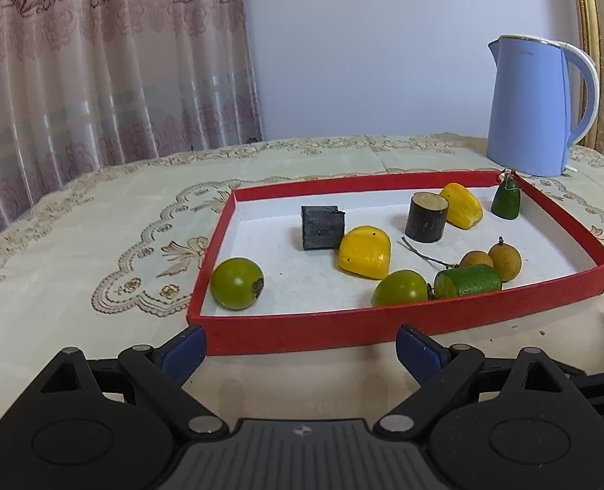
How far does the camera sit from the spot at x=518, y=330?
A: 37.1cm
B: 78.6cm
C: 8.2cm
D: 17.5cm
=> D
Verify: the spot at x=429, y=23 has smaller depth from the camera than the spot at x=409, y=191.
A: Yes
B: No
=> B
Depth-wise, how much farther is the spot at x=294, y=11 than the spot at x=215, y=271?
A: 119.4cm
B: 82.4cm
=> B
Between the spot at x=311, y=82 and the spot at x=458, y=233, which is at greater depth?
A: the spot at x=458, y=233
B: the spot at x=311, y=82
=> B
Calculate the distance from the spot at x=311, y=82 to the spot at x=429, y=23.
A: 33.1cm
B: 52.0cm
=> B
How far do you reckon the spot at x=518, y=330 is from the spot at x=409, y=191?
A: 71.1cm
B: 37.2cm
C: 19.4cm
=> C
